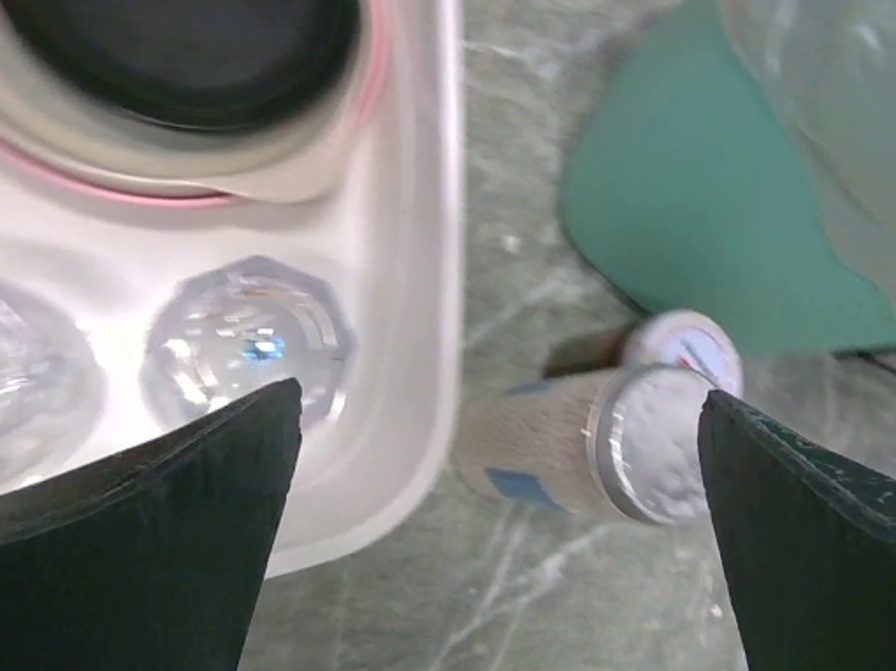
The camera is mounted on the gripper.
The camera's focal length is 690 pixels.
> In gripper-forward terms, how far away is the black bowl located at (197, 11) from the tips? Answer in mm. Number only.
216
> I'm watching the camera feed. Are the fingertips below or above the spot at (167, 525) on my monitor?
above
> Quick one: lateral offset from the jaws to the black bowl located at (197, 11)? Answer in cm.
left: 14.3
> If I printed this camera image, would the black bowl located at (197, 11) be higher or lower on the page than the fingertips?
higher
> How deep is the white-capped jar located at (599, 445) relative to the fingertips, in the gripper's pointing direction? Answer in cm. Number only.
3.7
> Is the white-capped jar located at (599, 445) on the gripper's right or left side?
right
